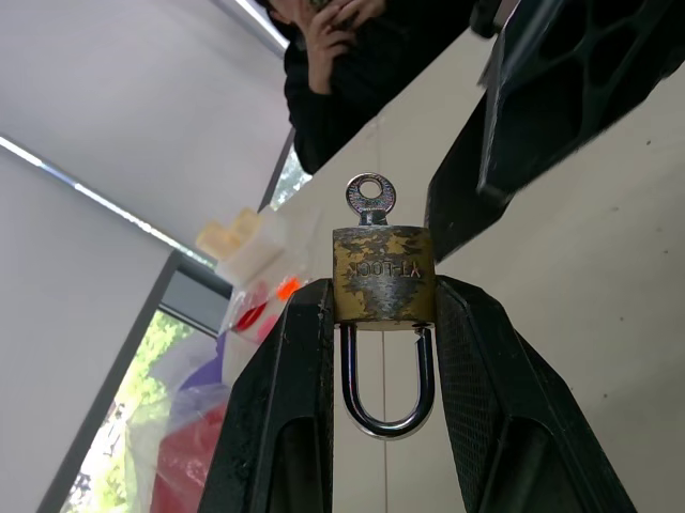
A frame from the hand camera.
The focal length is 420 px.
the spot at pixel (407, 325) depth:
9.7 cm
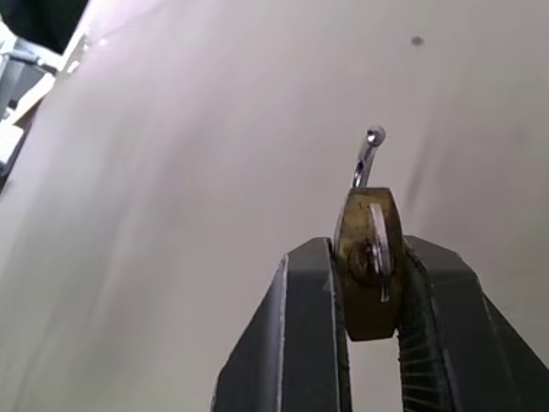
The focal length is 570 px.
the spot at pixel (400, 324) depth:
8.7 cm
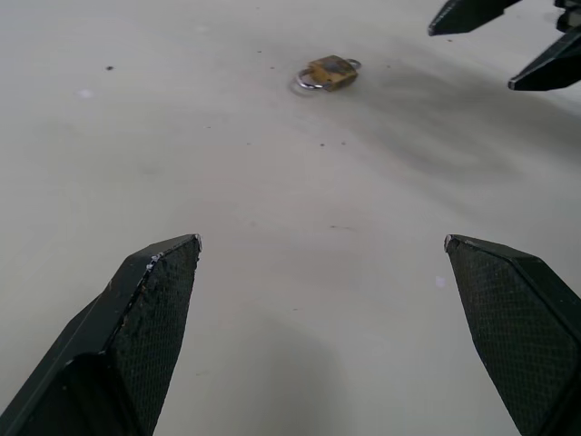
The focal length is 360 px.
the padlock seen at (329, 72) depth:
22.0 cm
